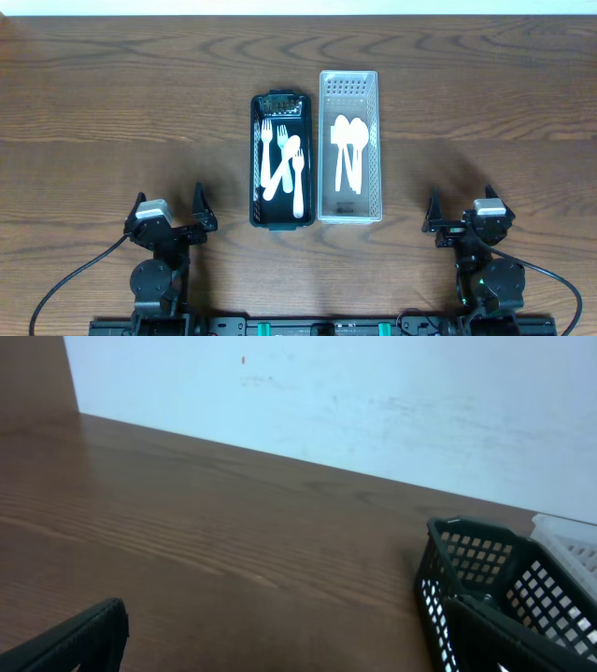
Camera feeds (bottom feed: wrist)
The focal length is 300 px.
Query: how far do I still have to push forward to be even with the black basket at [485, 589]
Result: 0.208 meters.
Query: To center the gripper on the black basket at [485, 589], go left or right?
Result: Right.
